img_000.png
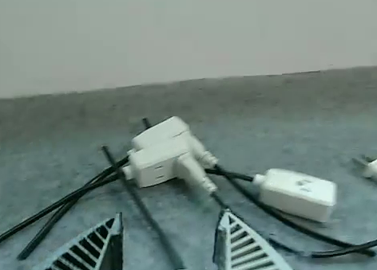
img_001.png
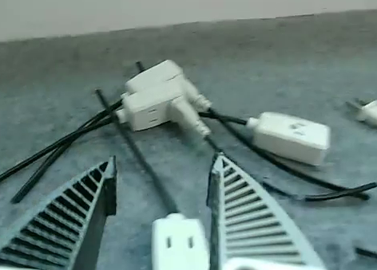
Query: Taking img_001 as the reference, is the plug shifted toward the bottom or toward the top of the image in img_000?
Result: Toward the bottom
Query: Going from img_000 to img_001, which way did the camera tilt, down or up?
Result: Down
